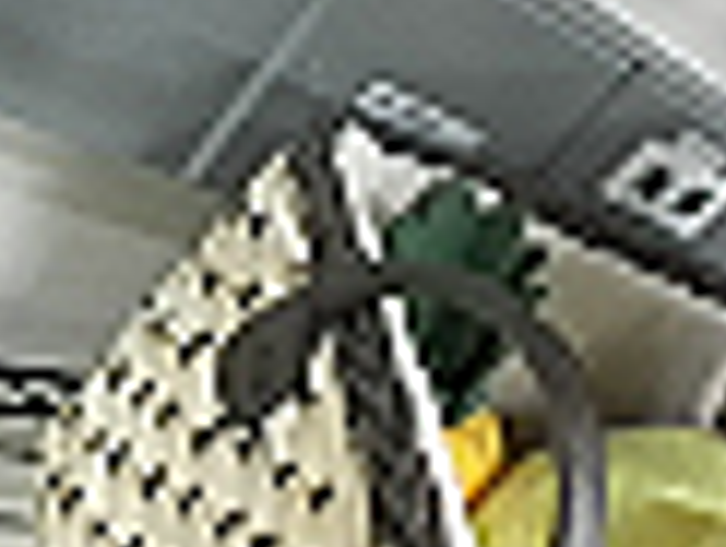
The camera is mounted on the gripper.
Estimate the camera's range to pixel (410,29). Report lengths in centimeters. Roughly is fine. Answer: 36 centimeters
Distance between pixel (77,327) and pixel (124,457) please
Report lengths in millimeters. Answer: 150 millimeters
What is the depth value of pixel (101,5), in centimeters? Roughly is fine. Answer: 34 centimeters
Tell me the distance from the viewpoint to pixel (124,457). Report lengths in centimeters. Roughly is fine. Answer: 35 centimeters
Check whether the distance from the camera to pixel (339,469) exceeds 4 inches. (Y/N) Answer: Y
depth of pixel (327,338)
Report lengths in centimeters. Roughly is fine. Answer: 28 centimeters
